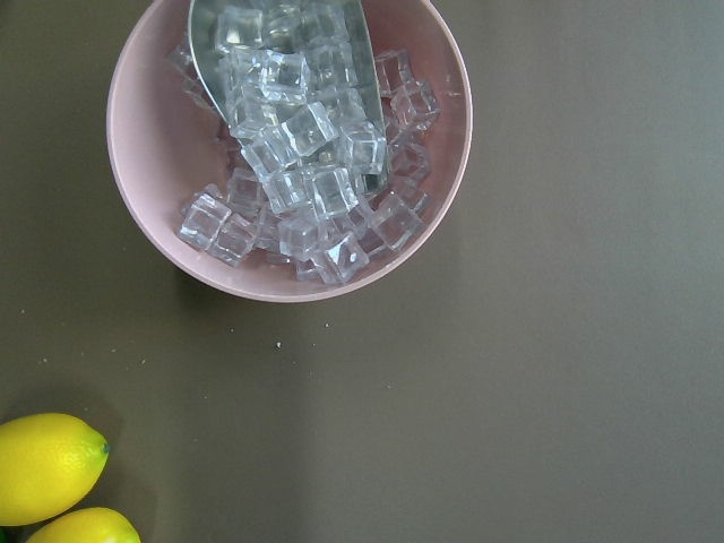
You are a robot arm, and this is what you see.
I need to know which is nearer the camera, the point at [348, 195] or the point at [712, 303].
The point at [348, 195]
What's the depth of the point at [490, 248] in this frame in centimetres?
37.6 centimeters
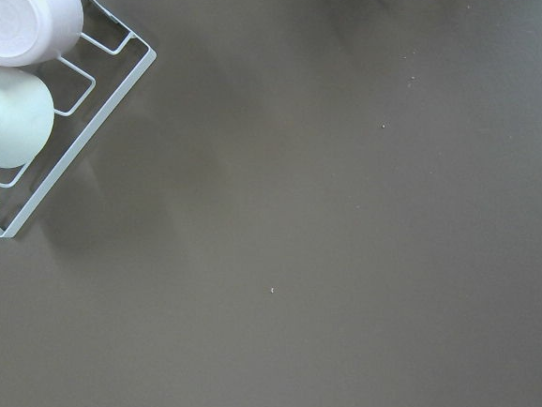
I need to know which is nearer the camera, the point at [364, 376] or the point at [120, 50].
The point at [364, 376]
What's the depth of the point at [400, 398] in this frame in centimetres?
35.4 centimeters
